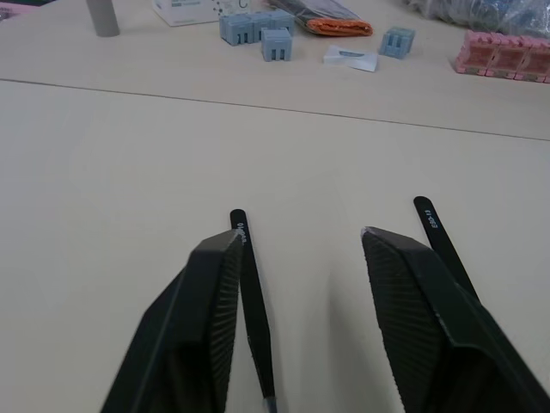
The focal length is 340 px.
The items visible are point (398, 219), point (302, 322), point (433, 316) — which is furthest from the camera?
point (398, 219)

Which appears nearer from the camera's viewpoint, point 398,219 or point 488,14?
point 398,219

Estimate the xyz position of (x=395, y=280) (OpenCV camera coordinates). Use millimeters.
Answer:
(27, 17, 76)

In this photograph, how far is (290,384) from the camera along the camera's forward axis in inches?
4.69

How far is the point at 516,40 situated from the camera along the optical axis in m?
0.31

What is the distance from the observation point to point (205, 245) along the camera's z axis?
8.0 cm

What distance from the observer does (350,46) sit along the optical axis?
1.196 feet

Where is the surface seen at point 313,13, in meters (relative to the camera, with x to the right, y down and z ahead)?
(0.043, -0.217, 0.380)

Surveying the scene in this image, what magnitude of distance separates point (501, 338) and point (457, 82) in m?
0.32

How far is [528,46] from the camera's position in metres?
0.31

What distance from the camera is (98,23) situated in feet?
1.13

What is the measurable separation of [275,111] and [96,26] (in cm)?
23.7

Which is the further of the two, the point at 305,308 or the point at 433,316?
the point at 305,308

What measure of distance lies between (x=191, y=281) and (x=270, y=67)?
0.957 ft

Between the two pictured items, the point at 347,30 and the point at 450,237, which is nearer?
the point at 450,237

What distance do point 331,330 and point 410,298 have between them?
0.235ft

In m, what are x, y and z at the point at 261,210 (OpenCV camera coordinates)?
(-0.007, 0.003, 0.180)

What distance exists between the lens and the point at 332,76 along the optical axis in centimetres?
31.1

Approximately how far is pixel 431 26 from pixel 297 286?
43.0cm

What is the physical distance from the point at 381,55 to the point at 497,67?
4.32 inches

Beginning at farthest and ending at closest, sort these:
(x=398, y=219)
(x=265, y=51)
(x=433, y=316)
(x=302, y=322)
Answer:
(x=265, y=51), (x=398, y=219), (x=302, y=322), (x=433, y=316)

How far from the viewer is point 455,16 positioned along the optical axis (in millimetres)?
428

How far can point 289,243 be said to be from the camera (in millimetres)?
164
